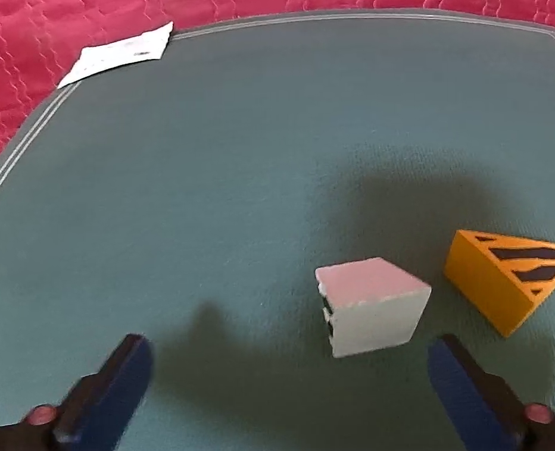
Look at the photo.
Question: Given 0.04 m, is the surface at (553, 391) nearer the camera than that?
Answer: no

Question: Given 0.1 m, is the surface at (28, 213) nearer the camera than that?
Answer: no

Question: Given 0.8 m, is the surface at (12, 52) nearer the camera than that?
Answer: yes

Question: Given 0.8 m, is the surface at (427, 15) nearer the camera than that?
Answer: yes

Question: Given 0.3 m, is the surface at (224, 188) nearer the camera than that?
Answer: yes

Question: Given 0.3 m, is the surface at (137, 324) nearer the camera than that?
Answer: yes

